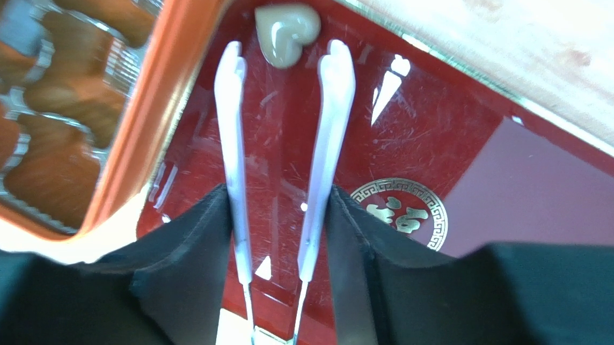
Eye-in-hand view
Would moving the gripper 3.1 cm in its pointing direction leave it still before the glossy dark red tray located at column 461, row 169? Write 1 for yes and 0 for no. 0
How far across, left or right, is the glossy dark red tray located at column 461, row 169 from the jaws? right by 3.5 in
